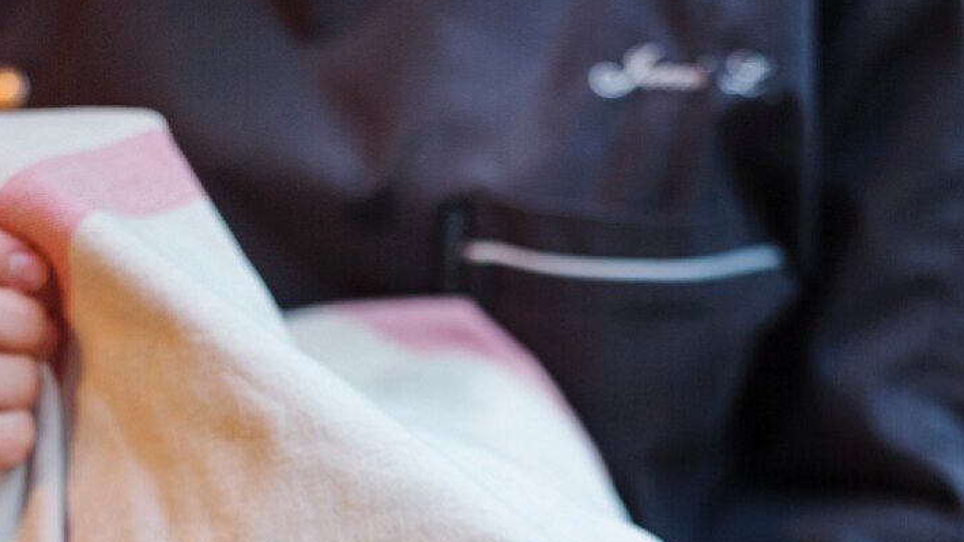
Length of the chest pocket near [633, 334] (longest side)?
About 13 cm

How long is the pocket trim near [628, 266] at its longest point?
About 11 cm

What's the depth to the pocket trim near [628, 266]?
About 75 cm

